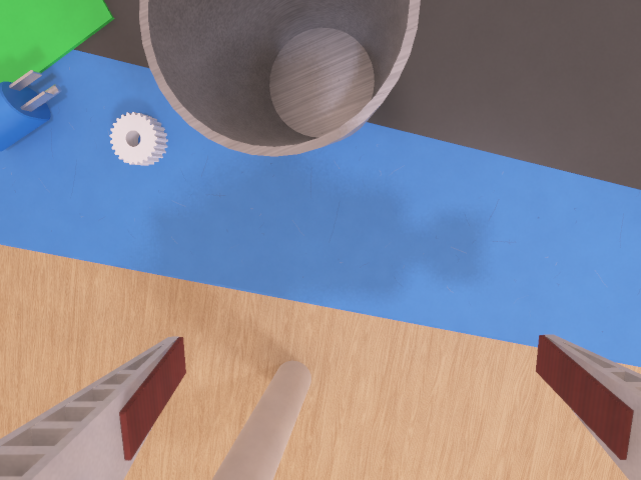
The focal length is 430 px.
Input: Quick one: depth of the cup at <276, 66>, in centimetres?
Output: 22.5
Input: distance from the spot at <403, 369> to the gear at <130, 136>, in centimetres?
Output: 93.2
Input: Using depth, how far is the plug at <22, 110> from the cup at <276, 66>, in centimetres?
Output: 13.9
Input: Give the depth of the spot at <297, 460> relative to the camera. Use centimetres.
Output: 111.1
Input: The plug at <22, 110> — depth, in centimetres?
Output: 23.1
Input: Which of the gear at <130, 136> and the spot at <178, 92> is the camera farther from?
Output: gear at <130, 136>
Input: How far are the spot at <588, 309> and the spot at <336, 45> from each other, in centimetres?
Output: 18.7
